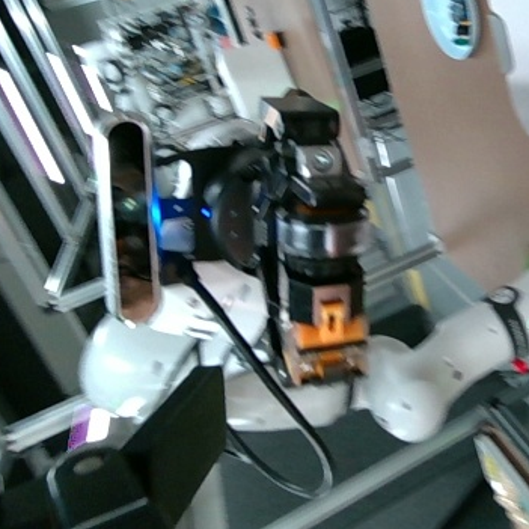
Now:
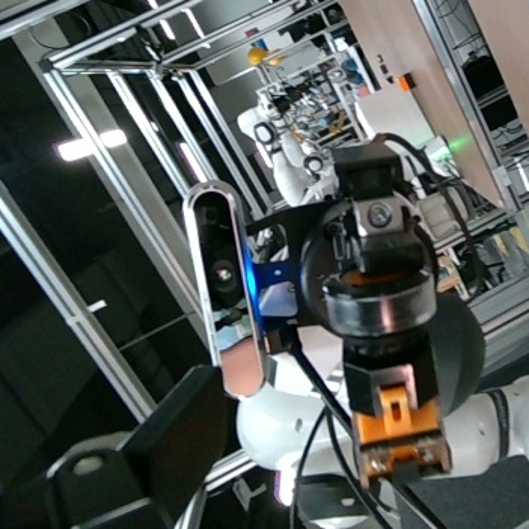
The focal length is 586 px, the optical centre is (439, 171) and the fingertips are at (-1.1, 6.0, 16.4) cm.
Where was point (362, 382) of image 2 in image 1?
[305, 296]
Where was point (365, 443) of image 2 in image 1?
[302, 348]
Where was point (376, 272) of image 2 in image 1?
[322, 206]
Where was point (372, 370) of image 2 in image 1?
[316, 286]
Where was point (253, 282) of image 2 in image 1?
[158, 215]
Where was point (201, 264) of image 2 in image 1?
[108, 191]
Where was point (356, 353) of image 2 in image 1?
[301, 272]
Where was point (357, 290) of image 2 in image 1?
[308, 219]
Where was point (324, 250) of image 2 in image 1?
[239, 191]
